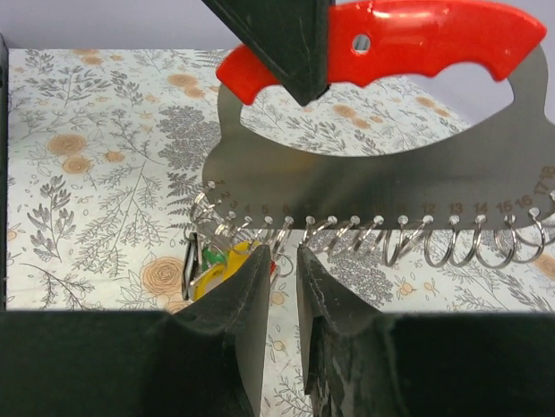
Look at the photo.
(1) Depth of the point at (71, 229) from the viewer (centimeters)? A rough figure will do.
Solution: 32 cm
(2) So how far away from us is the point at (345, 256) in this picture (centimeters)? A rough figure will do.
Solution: 35 cm
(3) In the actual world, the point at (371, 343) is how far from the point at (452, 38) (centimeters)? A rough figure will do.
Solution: 12 cm
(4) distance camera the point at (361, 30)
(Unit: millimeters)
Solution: 123 mm
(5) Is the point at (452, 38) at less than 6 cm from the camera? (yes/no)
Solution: no
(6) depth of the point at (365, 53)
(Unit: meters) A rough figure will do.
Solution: 0.13 m
